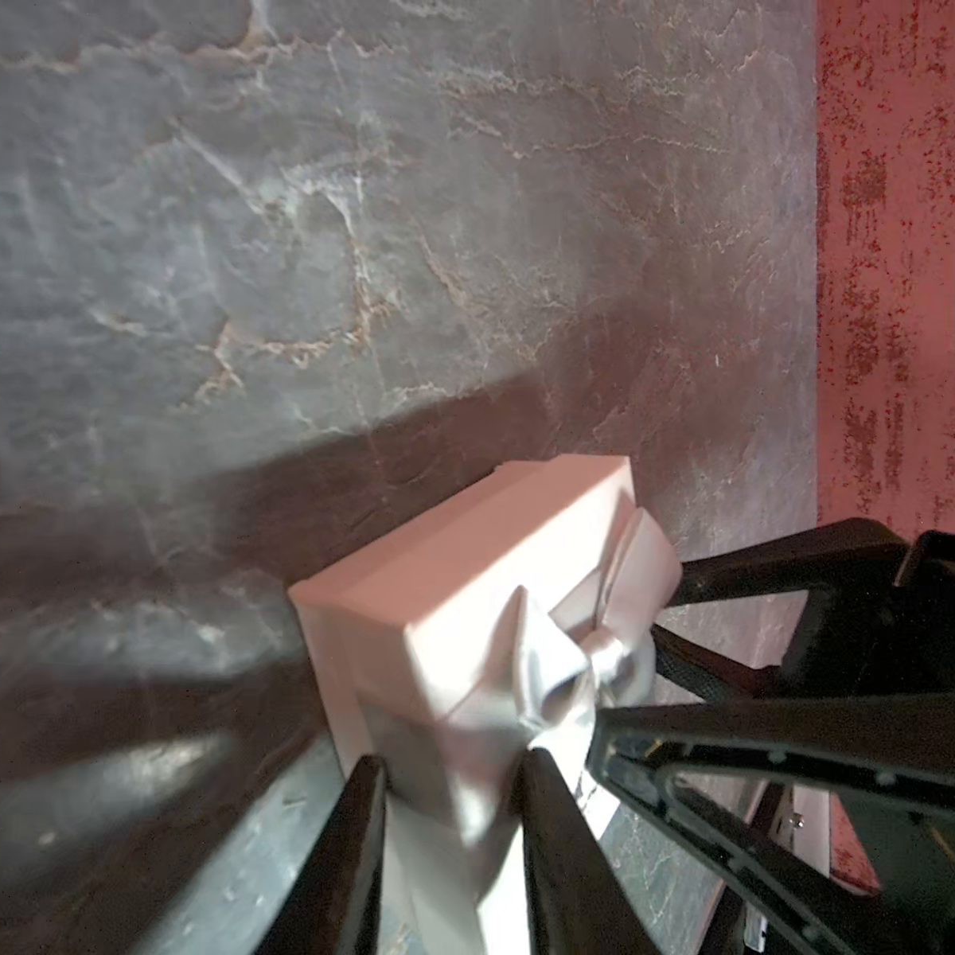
Aligning the claw with the box @ [465, 595] in the gripper's own frame takes 0.2 centimeters to the right and 3.4 centimeters up.
To be level with the box @ [465, 595], the gripper must still advance 0.6 centimeters.
